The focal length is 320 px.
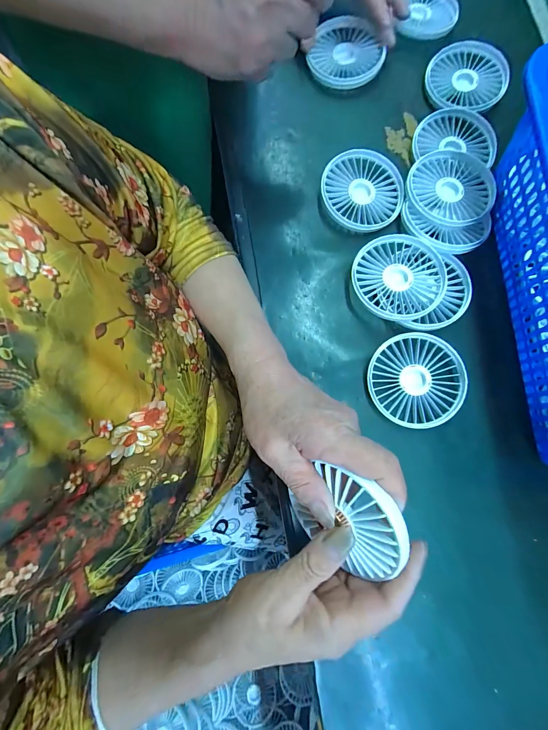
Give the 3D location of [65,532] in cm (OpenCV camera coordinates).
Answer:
(-12.3, 9.9, 19.1)

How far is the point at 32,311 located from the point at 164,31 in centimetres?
23.4

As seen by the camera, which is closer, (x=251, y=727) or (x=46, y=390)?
(x=46, y=390)

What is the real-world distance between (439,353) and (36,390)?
1.037 feet

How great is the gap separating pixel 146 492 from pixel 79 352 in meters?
0.118

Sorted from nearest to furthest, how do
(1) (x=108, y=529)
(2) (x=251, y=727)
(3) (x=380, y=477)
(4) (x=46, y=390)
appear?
1. (4) (x=46, y=390)
2. (3) (x=380, y=477)
3. (1) (x=108, y=529)
4. (2) (x=251, y=727)

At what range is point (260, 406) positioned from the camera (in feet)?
0.701

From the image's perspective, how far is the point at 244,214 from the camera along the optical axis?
0.355 metres

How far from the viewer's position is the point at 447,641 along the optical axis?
0.906 feet

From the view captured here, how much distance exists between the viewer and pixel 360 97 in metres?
0.388

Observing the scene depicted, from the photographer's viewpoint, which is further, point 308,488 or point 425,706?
point 425,706

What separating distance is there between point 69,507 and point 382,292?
30.3 centimetres

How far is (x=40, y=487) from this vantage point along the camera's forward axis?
0.164 metres

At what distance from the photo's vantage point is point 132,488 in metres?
0.226

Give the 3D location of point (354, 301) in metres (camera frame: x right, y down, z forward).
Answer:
(0.083, -0.065, 0.337)

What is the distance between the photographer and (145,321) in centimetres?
21.1

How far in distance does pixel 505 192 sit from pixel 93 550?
1.502 ft

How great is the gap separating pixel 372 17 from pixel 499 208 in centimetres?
27.6

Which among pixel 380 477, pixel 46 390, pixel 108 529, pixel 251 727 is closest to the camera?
pixel 46 390

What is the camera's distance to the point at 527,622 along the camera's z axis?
273mm

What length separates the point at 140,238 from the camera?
0.758 feet

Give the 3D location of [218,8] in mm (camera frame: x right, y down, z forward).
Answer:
(-39, -250, 227)

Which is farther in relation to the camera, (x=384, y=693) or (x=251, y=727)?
(x=251, y=727)
